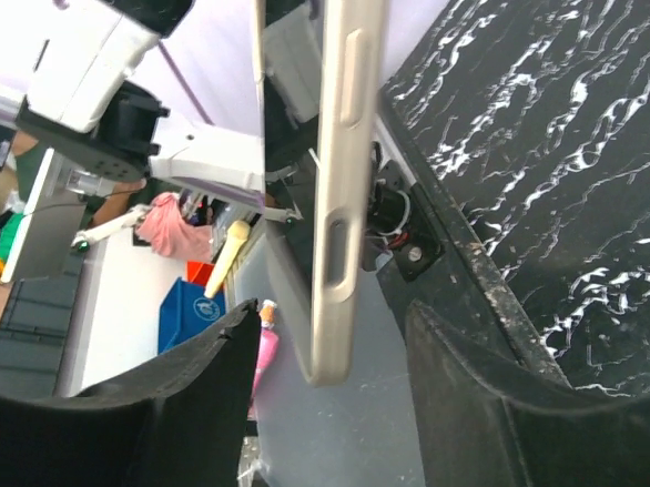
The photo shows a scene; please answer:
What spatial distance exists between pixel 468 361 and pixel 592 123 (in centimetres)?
42.4

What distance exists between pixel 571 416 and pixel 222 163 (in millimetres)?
474

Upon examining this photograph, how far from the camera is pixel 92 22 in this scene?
0.979ft

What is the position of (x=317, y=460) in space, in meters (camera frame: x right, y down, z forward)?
(-0.010, 0.312, 0.616)

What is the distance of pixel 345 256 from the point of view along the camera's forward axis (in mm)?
106

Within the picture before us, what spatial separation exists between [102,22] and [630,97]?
444 mm

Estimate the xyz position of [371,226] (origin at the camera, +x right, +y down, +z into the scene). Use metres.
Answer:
(0.062, -0.022, 0.587)

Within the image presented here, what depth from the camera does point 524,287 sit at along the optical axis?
1.406ft

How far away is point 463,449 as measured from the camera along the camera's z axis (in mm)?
81

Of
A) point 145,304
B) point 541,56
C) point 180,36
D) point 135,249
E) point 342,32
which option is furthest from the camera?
point 135,249

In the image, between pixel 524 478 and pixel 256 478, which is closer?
pixel 524 478

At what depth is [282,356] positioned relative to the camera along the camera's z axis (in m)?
0.778

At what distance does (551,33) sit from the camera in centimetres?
48.6

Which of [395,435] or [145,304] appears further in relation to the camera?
[145,304]

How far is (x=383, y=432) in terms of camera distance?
0.529 metres

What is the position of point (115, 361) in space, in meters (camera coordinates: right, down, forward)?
(-1.106, 0.622, 2.304)

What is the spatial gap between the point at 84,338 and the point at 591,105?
8.147 feet

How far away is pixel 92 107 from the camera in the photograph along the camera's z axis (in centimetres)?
38.9

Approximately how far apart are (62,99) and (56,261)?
0.713m

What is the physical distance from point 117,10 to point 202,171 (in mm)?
222

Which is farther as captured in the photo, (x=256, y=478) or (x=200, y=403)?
(x=256, y=478)

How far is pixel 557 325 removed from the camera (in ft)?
1.280

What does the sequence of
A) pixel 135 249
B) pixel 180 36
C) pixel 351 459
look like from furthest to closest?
pixel 135 249 > pixel 180 36 > pixel 351 459
